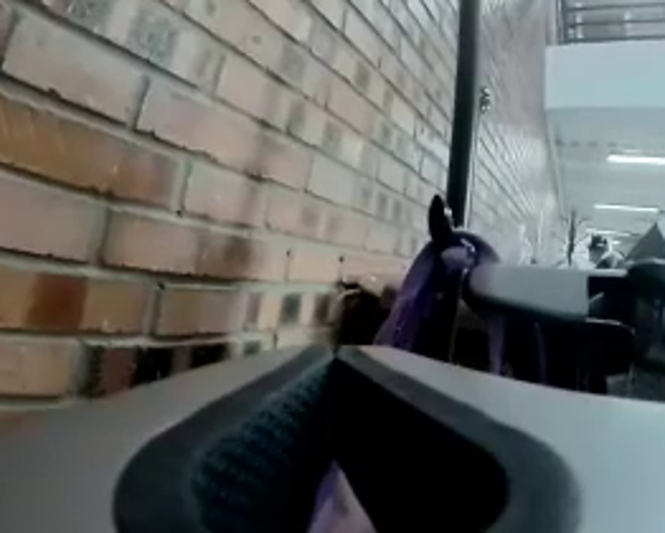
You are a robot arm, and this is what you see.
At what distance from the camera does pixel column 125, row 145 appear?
Maybe 31.9 centimeters.
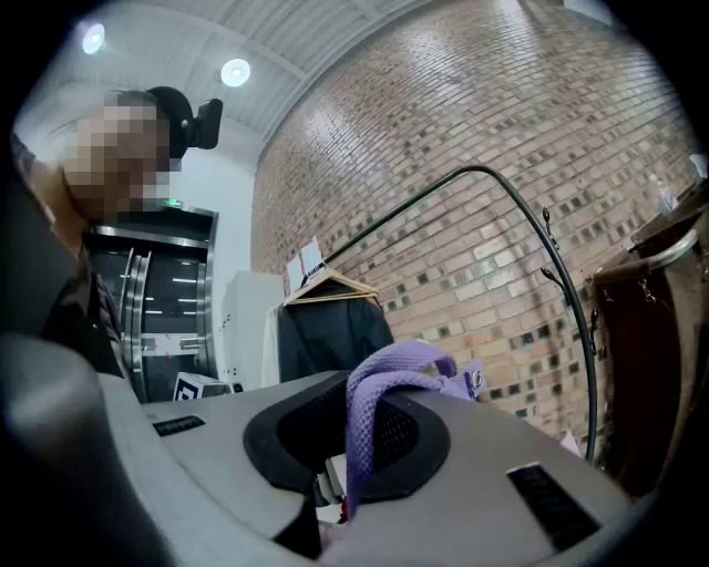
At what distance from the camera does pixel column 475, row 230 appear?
Maybe 62.8 centimeters.
